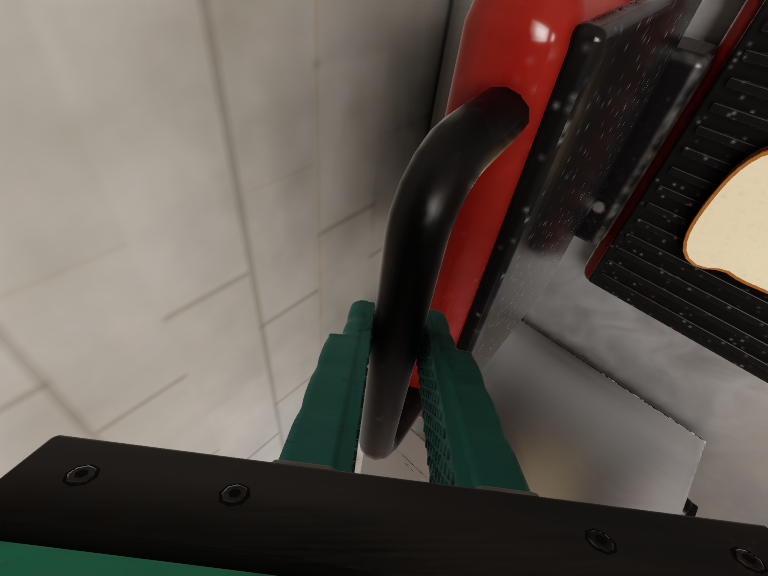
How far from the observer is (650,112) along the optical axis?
13.37 inches

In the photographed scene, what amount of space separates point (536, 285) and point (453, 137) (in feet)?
0.853

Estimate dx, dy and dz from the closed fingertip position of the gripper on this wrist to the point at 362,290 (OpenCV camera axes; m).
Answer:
(-0.041, -0.016, 0.489)

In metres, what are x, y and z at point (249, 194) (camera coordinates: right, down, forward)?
(-0.130, -0.090, 0.407)

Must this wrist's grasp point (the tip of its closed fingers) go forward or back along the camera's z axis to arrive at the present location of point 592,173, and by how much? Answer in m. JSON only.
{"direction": "forward", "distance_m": 0.067}

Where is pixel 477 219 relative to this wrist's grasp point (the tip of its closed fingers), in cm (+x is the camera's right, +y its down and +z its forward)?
(3.7, -5.1, -1.4)

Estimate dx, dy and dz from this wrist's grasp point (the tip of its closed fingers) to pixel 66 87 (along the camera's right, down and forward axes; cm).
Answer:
(-19.8, -14.1, 4.8)

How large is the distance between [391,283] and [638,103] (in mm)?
236

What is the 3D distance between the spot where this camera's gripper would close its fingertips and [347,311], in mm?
495

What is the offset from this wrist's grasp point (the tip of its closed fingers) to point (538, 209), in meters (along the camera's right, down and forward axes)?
(0.066, -0.056, -0.012)

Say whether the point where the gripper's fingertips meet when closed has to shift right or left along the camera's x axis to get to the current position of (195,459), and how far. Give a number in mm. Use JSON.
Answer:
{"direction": "left", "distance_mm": 38}

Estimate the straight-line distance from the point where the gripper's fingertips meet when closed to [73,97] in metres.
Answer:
0.246

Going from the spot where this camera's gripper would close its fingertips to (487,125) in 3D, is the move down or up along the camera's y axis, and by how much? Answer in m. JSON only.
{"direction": "up", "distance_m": 0.071}

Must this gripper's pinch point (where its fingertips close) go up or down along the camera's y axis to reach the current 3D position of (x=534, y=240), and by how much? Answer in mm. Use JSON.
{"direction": "up", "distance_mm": 46}

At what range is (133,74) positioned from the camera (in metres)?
0.278

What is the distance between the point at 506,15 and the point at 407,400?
0.758 ft

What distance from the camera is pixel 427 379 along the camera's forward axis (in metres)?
0.155

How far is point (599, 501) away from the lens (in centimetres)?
44.4

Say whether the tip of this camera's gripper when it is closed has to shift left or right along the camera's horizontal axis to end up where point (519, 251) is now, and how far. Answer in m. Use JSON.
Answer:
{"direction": "right", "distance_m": 0.062}

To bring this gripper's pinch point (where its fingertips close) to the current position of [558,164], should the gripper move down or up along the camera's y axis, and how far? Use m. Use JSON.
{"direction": "up", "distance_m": 0.072}
